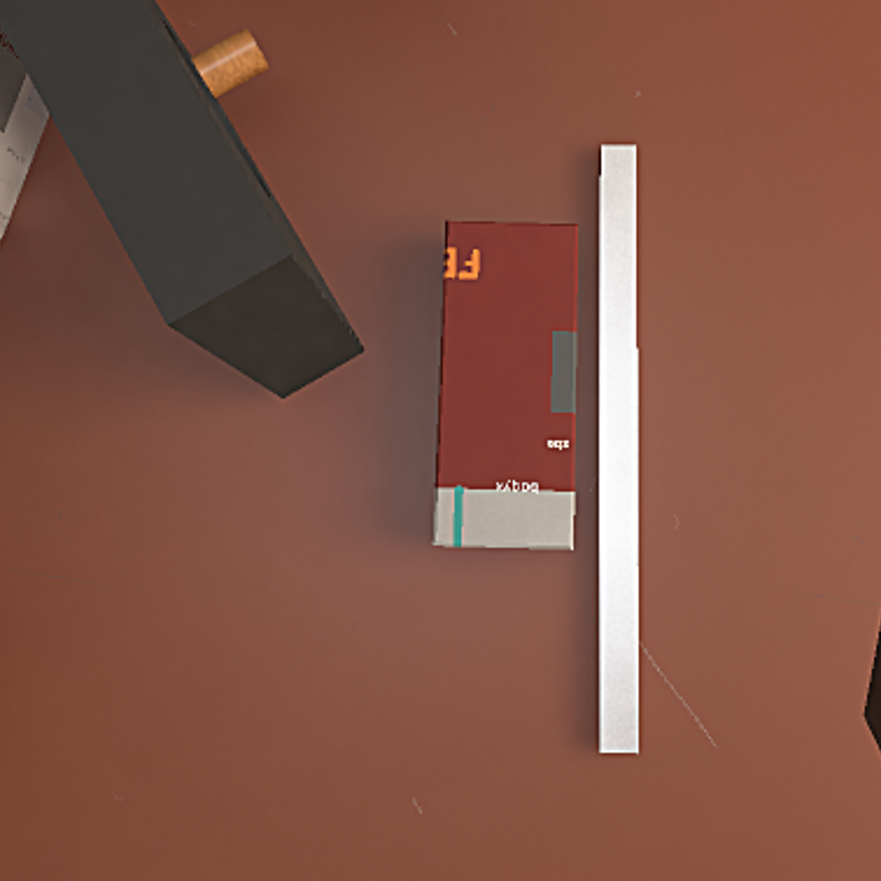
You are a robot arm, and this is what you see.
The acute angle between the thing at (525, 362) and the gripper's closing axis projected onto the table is 88°.
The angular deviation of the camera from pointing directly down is 7°.
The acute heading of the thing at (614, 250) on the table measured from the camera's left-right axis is 88°.
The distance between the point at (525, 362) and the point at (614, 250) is 4 centimeters.
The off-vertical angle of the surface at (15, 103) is 0°.
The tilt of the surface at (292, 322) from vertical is 0°.
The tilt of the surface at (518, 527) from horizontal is 0°.
